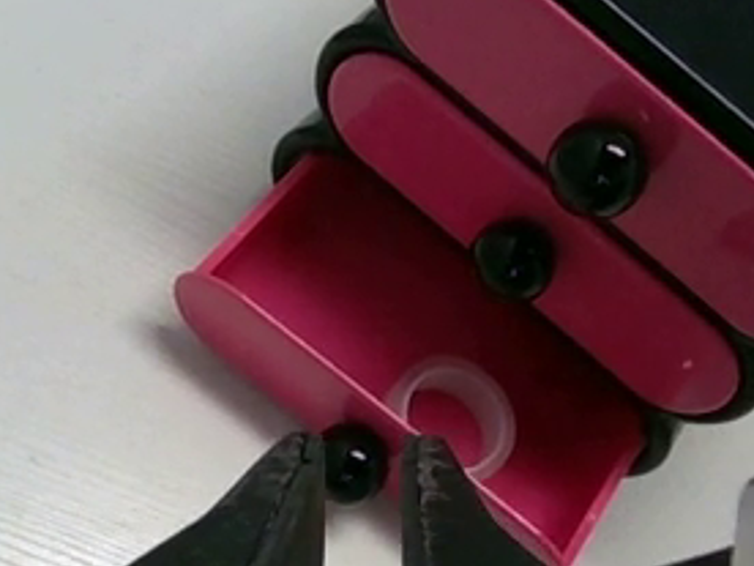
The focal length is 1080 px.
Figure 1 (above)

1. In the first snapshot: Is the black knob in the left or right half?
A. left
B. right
B
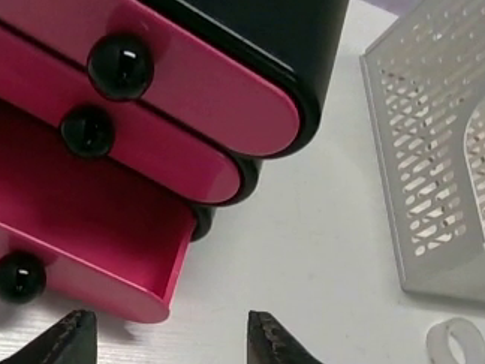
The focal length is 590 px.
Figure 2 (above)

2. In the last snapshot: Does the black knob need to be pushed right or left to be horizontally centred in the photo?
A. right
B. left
A
